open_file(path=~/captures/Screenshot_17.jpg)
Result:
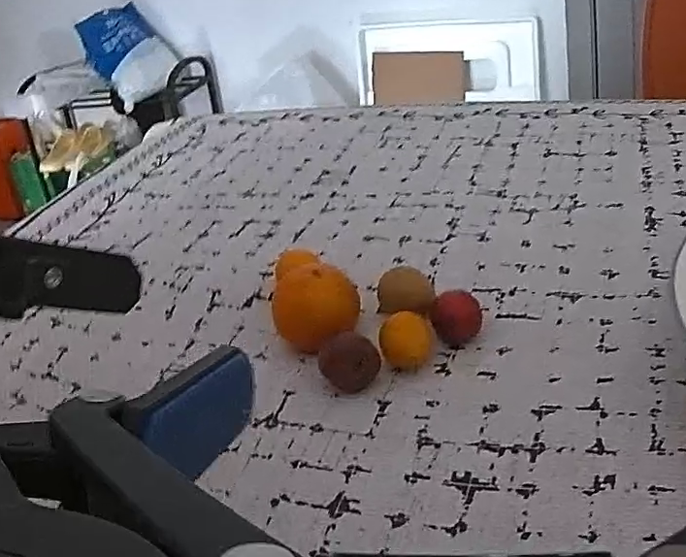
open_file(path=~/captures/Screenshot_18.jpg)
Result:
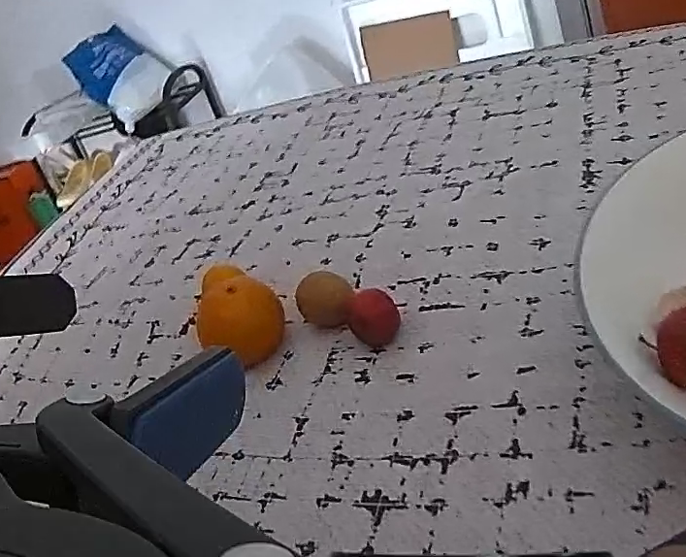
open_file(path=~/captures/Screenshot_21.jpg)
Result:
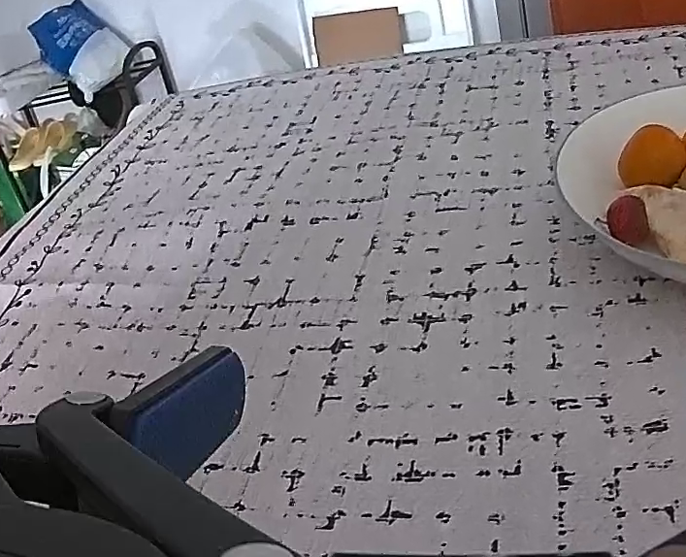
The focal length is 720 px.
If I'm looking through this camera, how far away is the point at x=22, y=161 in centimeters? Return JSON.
{"answer_cm": 220.4}
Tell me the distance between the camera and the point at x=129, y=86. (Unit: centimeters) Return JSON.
{"answer_cm": 195.6}
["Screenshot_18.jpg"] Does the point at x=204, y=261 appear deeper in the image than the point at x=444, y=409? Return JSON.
{"answer": true}
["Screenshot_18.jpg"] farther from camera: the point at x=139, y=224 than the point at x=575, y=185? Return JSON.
{"answer": true}
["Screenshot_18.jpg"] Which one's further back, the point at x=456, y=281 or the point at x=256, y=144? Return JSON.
{"answer": "point at x=256, y=144"}
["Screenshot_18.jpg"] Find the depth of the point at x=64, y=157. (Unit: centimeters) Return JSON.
{"answer_cm": 222.4}
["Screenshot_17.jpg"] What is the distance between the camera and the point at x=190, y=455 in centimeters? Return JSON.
{"answer_cm": 11.1}
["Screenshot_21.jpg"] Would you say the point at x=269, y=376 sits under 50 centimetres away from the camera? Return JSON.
{"answer": true}
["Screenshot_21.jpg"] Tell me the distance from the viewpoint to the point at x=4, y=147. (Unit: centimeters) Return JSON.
{"answer_cm": 224.3}
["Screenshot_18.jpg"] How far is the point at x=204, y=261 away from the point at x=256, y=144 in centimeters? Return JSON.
{"answer_cm": 17.0}
